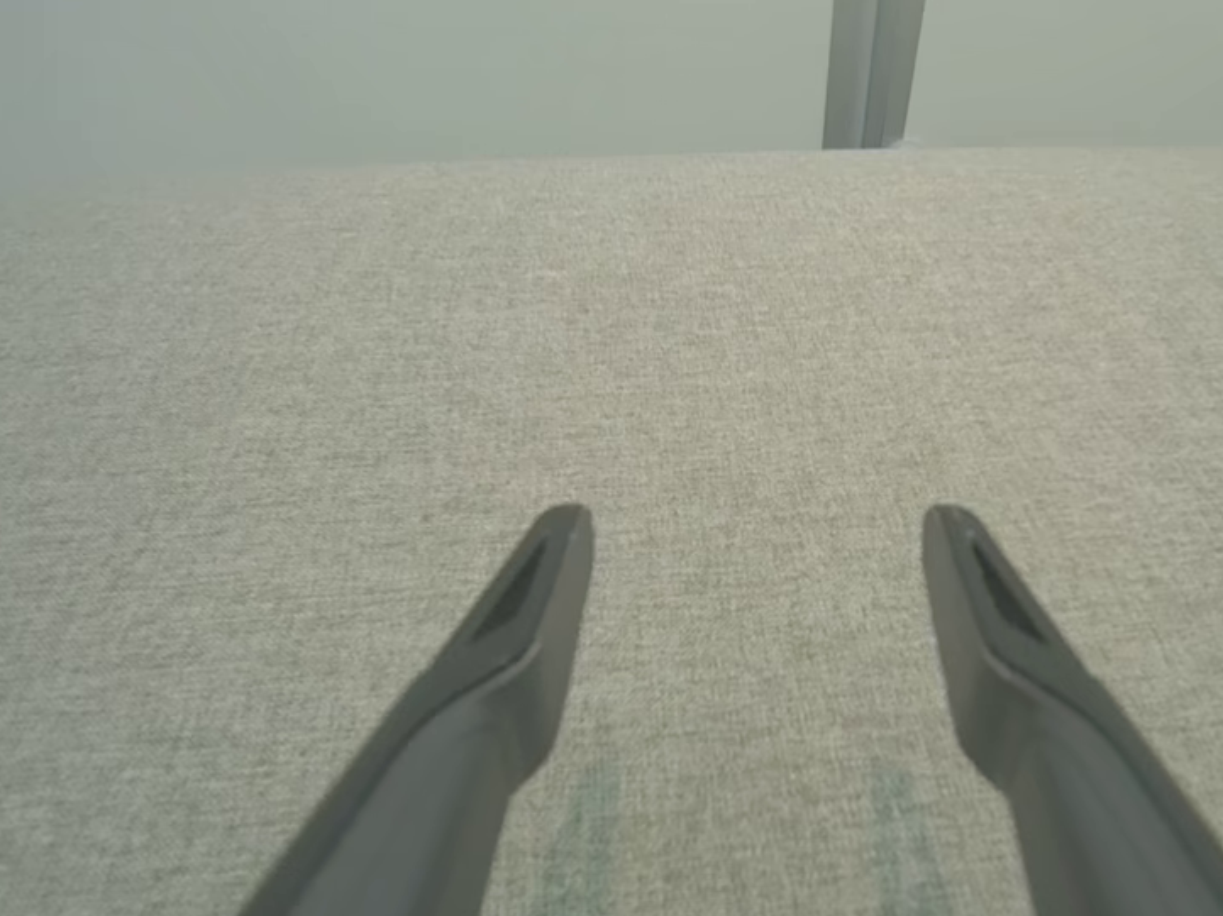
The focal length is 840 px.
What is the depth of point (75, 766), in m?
0.129
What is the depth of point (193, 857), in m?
0.120
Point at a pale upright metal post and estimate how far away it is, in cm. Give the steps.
Position in the image: (878, 21)
Endpoints: (830, 22), (920, 29)
Size in pixels = √((920 − 830)² + (29 − 22)²) = 90 px
Real size ≈ 6.7 cm
Depth = focal length × real size ÷ size in pixels = 840 × 6.7 ÷ 90 = 62.5 cm
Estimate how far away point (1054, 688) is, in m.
0.080
